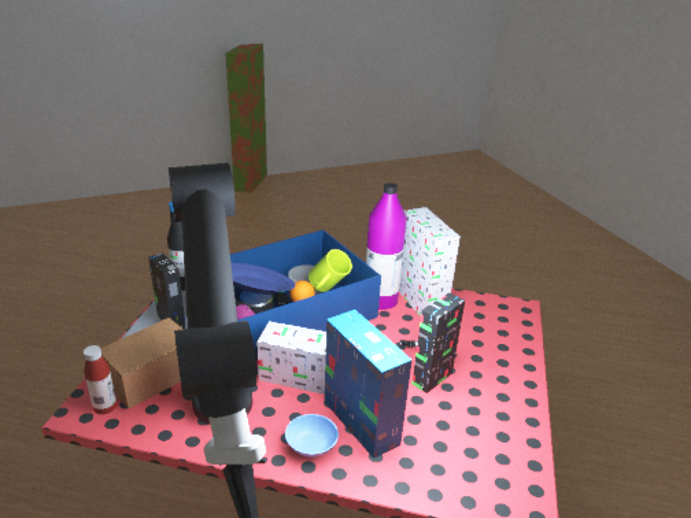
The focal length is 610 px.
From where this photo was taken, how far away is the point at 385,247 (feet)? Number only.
4.6

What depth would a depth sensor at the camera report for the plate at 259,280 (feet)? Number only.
4.7

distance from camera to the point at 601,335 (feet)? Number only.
8.9

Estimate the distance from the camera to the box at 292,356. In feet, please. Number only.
3.9

